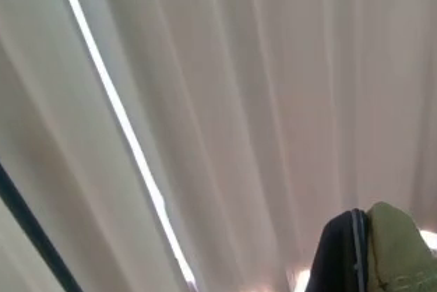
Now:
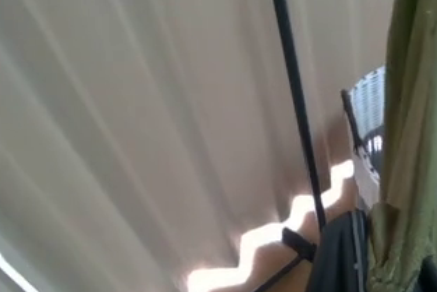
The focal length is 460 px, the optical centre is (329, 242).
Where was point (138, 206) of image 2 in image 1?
[282, 198]
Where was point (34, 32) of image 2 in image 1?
[254, 34]
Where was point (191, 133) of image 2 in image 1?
[349, 148]
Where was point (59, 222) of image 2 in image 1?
[215, 194]
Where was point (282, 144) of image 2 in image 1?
[425, 179]
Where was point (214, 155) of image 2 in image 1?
[361, 172]
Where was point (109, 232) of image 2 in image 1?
[251, 214]
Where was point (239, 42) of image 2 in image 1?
[419, 77]
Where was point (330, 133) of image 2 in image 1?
out of view
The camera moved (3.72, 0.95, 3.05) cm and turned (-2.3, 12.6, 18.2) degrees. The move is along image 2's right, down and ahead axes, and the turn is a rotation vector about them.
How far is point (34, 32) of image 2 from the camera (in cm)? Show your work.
In image 1: (254, 34)
Lens distortion: small
With the camera's turn undone = (254, 34) rotated by (2.3, -12.6, -18.2) degrees = (71, 48)
Shift in x = 71 - 34 = 37 px
Pixels from centre = 71 - 329 = -258 px
Depth = (focal length * move right - pixels from centre * move ahead) / shift = (460 * 3.72 - (-258) * 3.05) / 37 = (1711.2 - (-786.9)) / 37 = 2498.1 / 37 = 67.5 cm
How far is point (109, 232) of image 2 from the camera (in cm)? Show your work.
In image 1: (251, 214)
Lens distortion: small
With the camera's turn undone = (251, 214) rotated by (2.3, -12.6, -18.2) degrees = (134, 237)
Shift in x = 134 - 109 = 25 px
Pixels from centre = 134 - 329 = -195 px
Depth = (focal length * move right - pixels from centre * move ahead) / shift = (460 * 3.72 - (-195) * 3.05) / 25 = (1711.2 - (-594.75)) / 25 = 2305.95 / 25 = 92.2 cm
